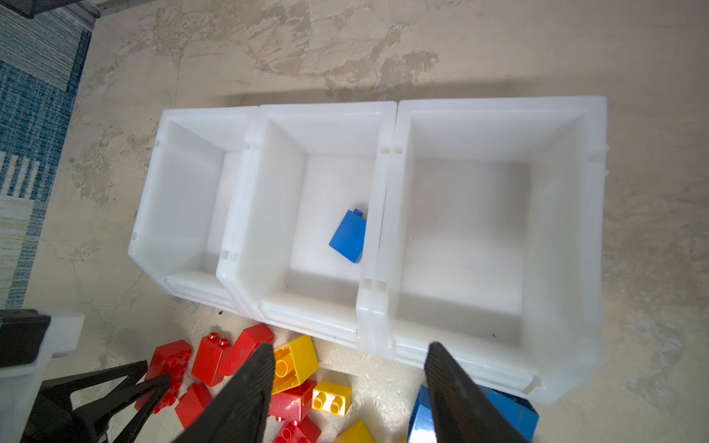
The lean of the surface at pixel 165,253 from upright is 2 degrees.
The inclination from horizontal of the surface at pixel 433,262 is 1 degree.
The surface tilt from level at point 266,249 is 89 degrees.
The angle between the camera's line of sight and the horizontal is 71 degrees.
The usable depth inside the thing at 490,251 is 76 millimetres.
